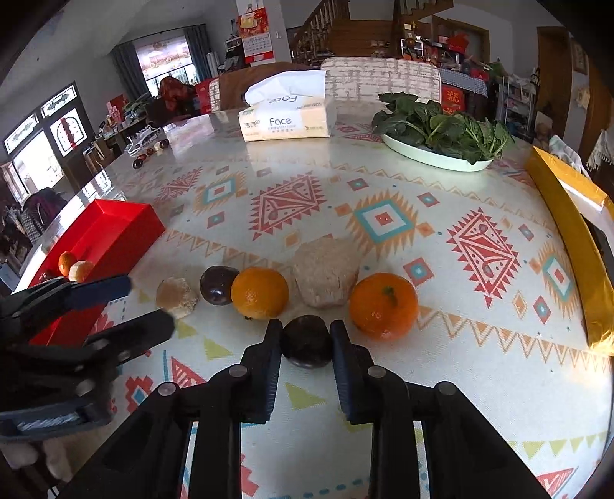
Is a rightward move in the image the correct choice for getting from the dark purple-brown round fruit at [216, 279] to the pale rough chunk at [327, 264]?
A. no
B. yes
B
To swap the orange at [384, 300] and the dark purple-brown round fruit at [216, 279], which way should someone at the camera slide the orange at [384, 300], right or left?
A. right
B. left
B
